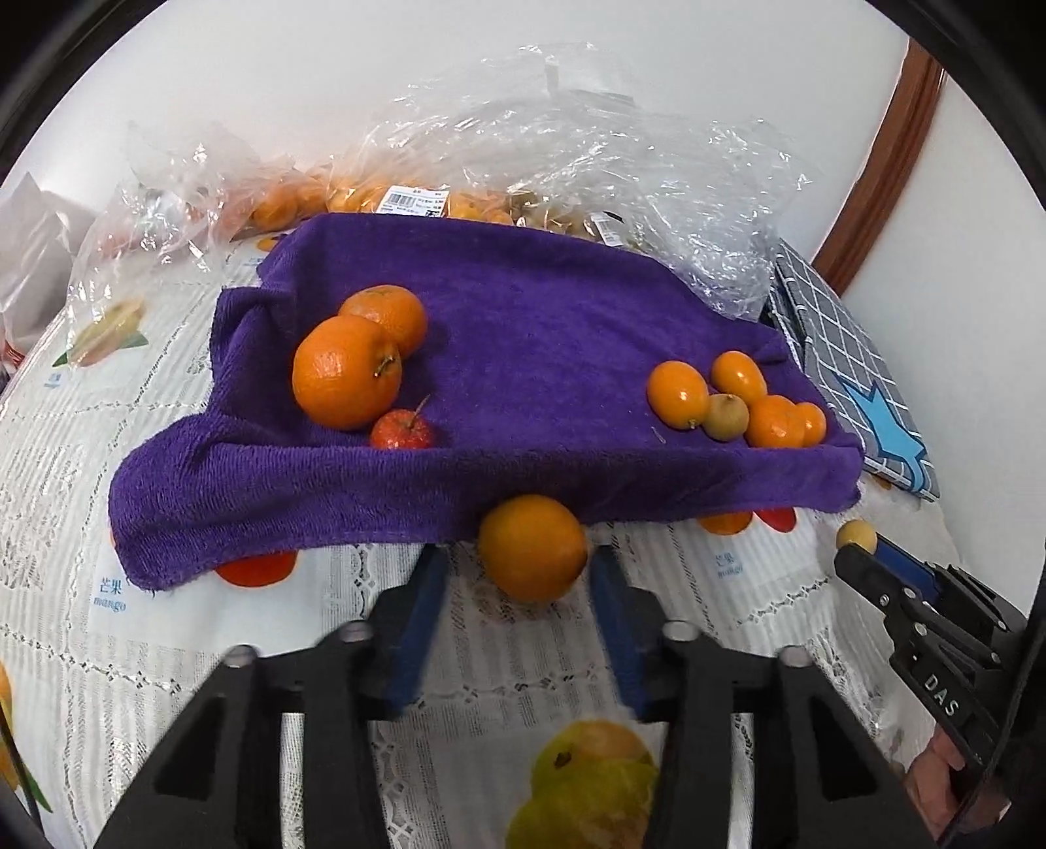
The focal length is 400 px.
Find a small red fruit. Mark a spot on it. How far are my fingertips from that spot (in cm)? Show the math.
Where the fingertips would meet: at (516, 557), depth ≈ 13.1 cm
Small red fruit: at (401, 428), depth ≈ 13.0 cm
Forward = object depth − fingertip depth = 13.0 − 13.1 = -0.1 cm
Right of the fingertips ≈ -3.9 cm
Down from the fingertips ≈ -4.3 cm
Total distance = √(forward² + right² + down²) = √((-0.1)² + (-3.9)² + (-4.3)²) = 5.8 cm
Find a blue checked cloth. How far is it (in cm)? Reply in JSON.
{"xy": [833, 349], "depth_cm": 32.9}
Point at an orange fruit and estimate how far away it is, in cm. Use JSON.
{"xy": [346, 373], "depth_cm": 12.1}
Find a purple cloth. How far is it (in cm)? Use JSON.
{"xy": [550, 331], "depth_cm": 22.7}
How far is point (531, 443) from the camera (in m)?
0.167
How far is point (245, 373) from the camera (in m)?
0.114
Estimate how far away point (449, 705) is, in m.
0.098
